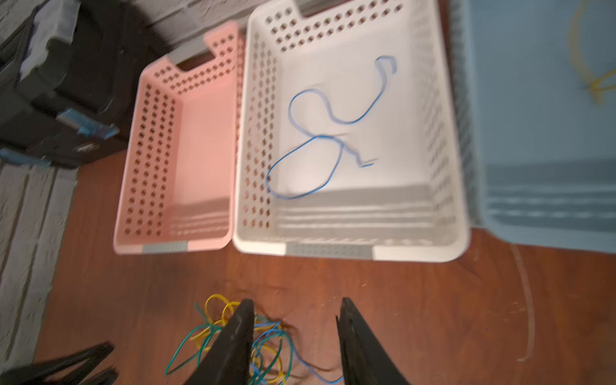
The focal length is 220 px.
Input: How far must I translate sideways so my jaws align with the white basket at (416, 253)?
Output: 90 mm right.
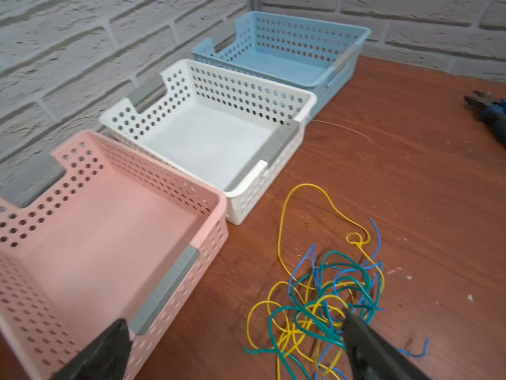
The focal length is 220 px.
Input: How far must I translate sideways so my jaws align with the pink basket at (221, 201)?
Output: 19 mm left.
